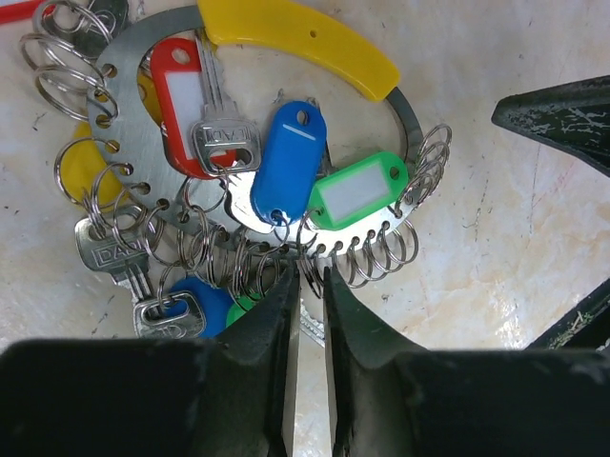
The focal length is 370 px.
- From the camera's point of view, is the table at (497,238) or the keys at (229,136) farther away?
= table
- From the camera's point of view, is the point at (223,156) or the point at (347,201) farther away?
= point at (347,201)
- From the camera's point of view, is the point at (341,260) or the point at (566,159) farther away?
= point at (566,159)
